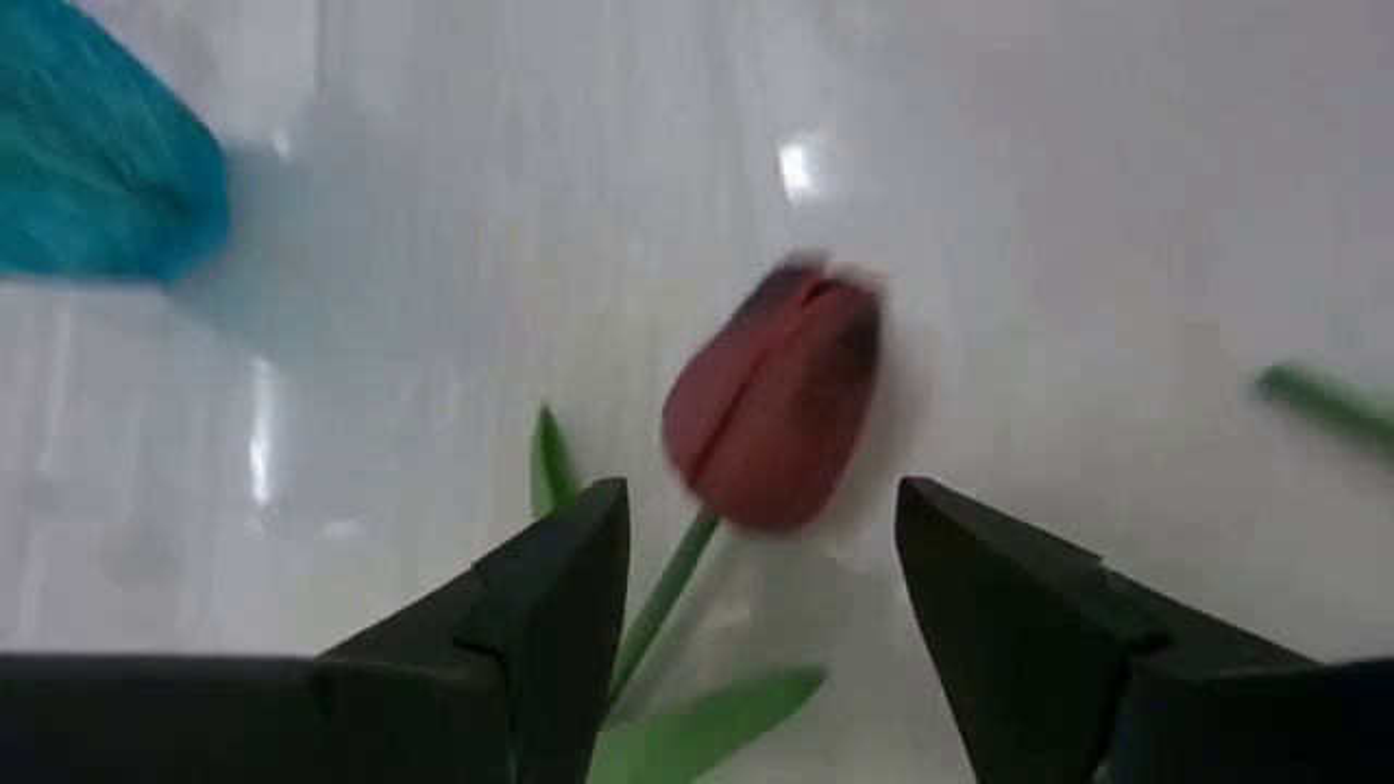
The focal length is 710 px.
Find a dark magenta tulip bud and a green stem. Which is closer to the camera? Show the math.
Dark magenta tulip bud: pixel (767, 403), depth ≈ 11.2 cm
Green stem: pixel (637, 641), depth ≈ 14.5 cm
Comparison: 11.2 < 14.5
Closer: dark magenta tulip bud
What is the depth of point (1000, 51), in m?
0.143
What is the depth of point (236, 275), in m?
0.226
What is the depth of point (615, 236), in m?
0.171
